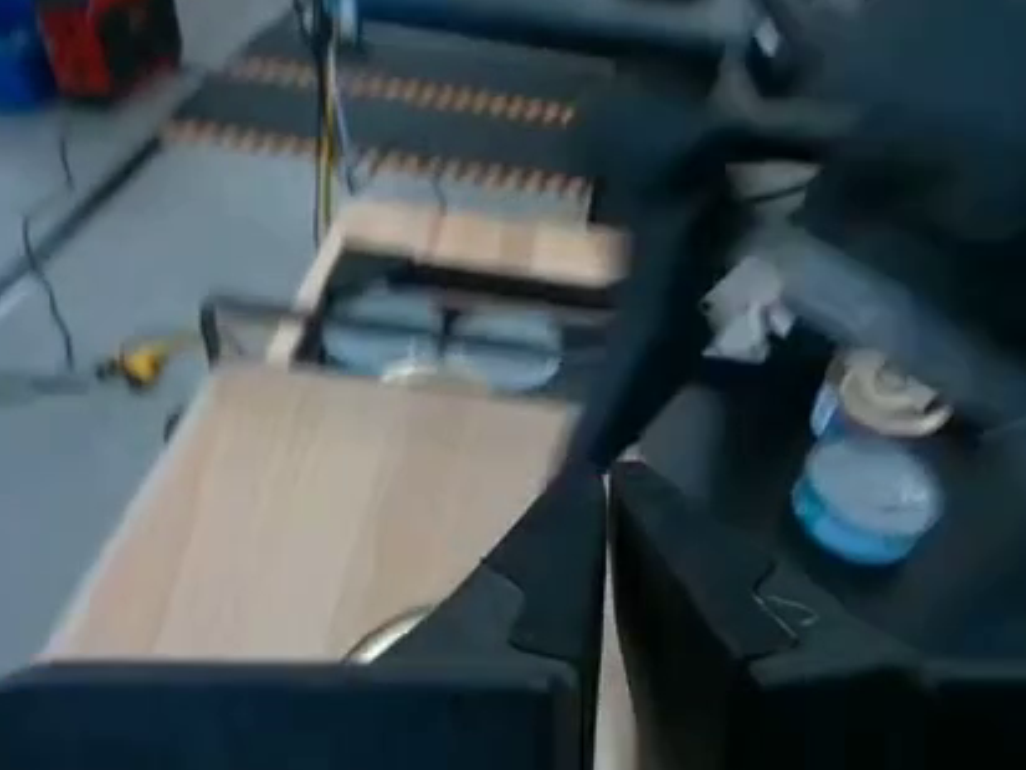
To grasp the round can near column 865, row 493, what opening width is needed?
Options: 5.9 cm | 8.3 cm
8.3 cm
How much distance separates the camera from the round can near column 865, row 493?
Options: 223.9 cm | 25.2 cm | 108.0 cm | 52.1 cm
52.1 cm
